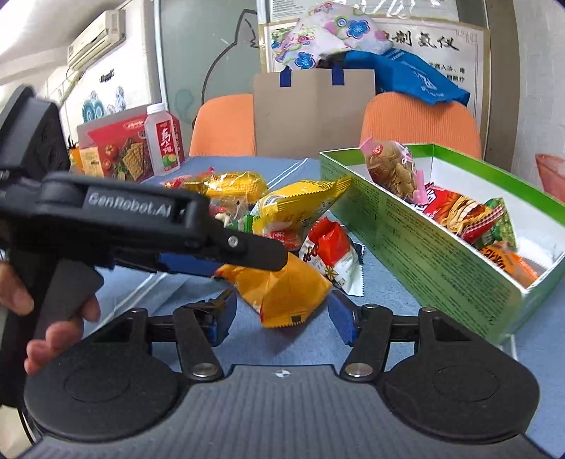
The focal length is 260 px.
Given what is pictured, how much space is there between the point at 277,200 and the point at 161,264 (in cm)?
10.9

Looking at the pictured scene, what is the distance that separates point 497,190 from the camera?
0.258m

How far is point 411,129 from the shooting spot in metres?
0.615

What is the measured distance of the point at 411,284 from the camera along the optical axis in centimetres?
18.9

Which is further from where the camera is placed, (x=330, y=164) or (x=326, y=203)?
(x=330, y=164)

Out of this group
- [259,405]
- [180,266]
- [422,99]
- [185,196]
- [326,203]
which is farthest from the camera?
[422,99]

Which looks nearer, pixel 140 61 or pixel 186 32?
pixel 186 32

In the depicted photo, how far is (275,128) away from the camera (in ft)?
2.801

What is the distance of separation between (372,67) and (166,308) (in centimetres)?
82.2

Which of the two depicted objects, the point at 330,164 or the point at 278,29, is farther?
the point at 278,29

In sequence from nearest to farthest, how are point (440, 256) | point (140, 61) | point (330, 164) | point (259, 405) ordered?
point (259, 405)
point (440, 256)
point (330, 164)
point (140, 61)

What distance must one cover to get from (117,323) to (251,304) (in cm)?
13.1

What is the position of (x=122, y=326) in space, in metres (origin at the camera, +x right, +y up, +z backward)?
(-0.054, -0.032, -0.070)

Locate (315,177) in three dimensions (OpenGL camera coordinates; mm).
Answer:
(49, 85, -423)

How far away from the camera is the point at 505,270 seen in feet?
0.436

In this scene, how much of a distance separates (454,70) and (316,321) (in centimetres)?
103.1

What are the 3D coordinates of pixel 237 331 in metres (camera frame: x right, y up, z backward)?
(-0.035, -0.073, -0.177)

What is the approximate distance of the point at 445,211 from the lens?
194 mm

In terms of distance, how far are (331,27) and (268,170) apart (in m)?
0.687

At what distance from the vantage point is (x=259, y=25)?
34.87 inches

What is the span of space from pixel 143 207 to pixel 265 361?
0.122m

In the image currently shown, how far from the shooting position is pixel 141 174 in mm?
498

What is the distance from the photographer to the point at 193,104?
49.88 inches
